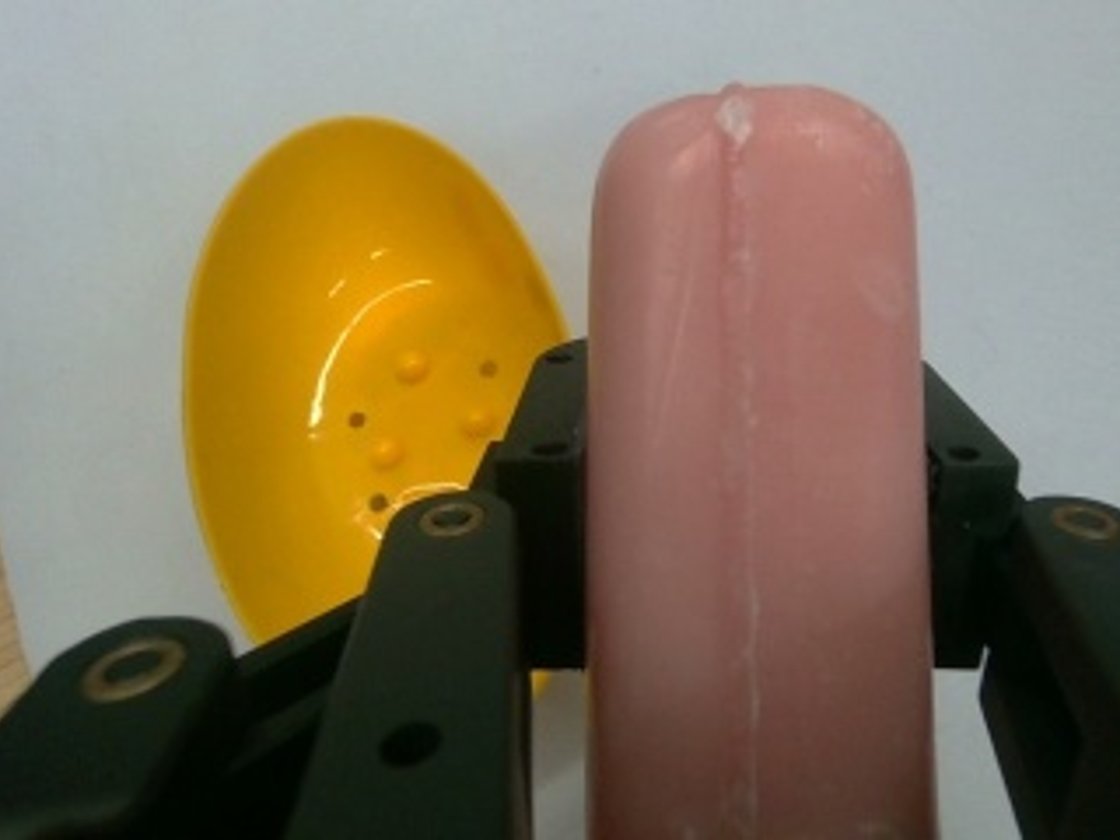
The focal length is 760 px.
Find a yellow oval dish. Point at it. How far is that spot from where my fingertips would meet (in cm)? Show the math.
Where the fingertips would meet: pixel (709, 387), depth ≈ 10.8 cm
Yellow oval dish: pixel (355, 400), depth ≈ 17.0 cm
Ahead = object depth − fingertip depth = 17.0 − 10.8 = 6.2 cm
Right of the fingertips ≈ -7.6 cm
Down from the fingertips ≈ 0.0 cm
Total distance = √(ahead² + right² + down²) = √(6.2² + (-7.6)² + 0.0²) = 9.8 cm
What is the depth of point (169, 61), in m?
0.23
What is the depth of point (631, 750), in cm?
7.0
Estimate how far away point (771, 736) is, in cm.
6.7
